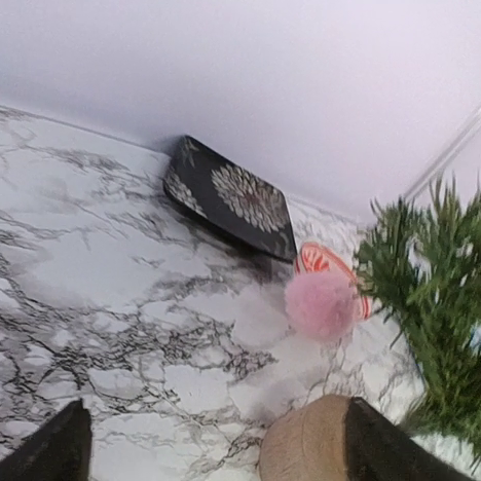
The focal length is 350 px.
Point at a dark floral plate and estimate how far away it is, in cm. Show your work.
Location: (238, 202)
Opposite edges: (170, 164), (293, 238)
Size in the image = √((293 - 170)² + (238 - 164)²) = 144 px
Physical size ≈ 19.5 cm
Depth = focal length · physical size / size in the image = 350 · 19.5 / 144 = 47.4 cm
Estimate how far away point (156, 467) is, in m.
0.189
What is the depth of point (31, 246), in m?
0.255
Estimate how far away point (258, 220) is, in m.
0.487
